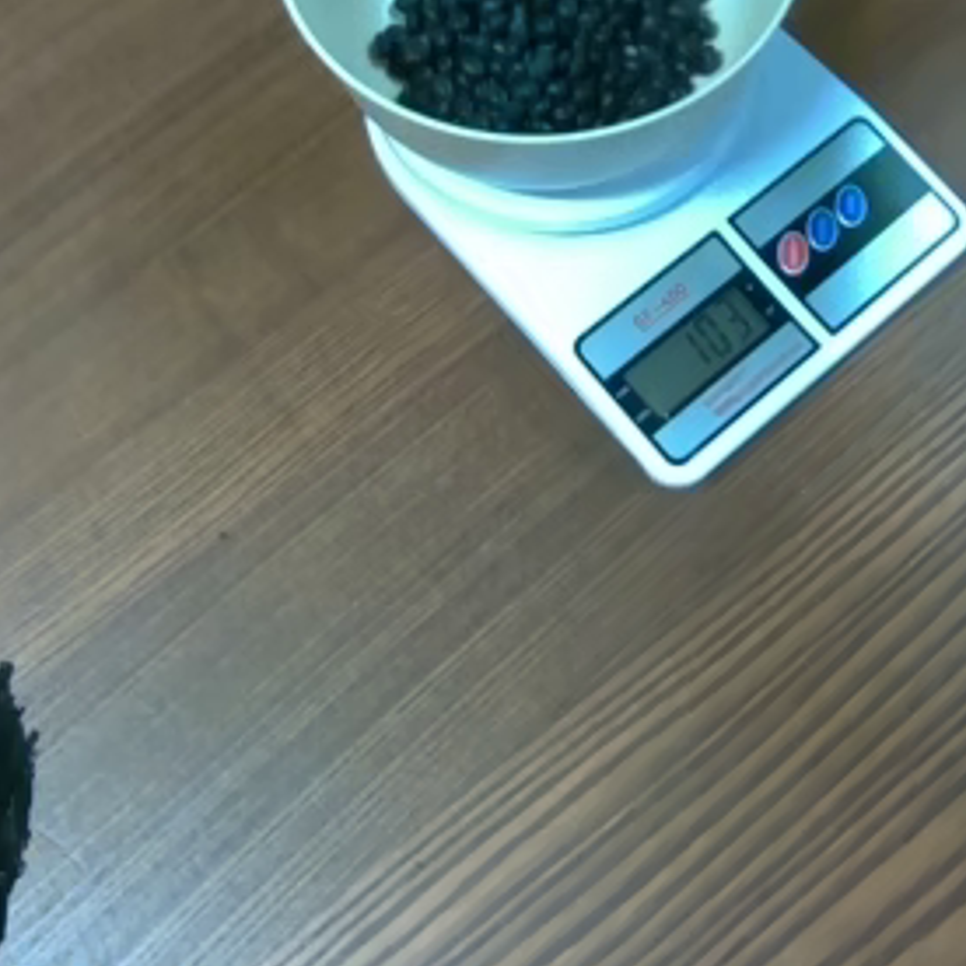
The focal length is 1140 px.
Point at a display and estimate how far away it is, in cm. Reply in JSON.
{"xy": [722, 327], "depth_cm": 39.1}
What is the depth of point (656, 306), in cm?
39.1
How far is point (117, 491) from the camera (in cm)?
39.3
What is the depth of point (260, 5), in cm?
46.5
